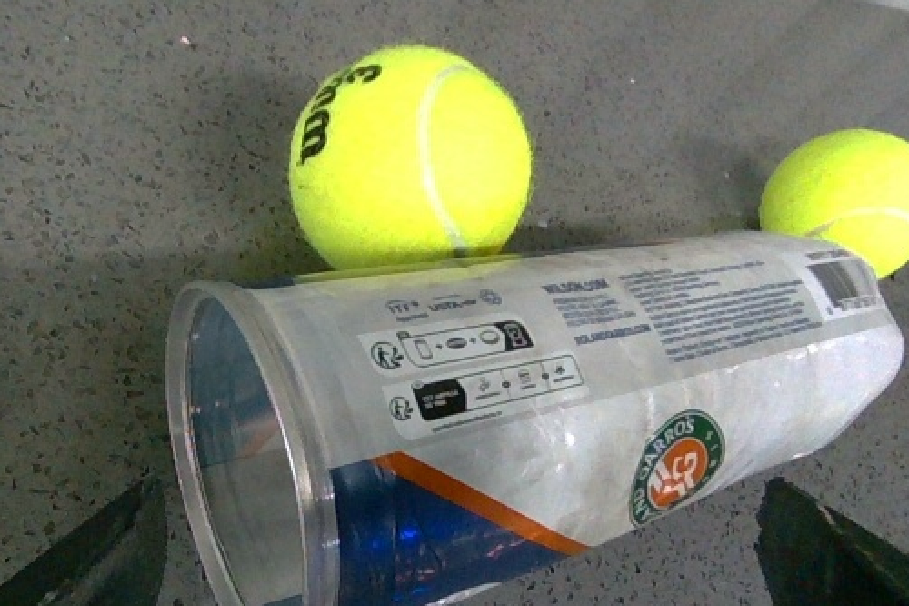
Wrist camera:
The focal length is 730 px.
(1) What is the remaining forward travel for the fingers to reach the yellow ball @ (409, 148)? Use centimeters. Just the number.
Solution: 10.4
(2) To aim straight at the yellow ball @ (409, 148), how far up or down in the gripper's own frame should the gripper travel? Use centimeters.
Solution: up: 2.4
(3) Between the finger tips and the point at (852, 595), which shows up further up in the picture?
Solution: the finger tips
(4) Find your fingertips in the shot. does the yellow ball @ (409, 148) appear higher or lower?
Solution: higher
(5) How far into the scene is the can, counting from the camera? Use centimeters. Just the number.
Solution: 12.5
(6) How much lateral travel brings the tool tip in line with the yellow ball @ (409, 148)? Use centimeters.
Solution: left: 0.4
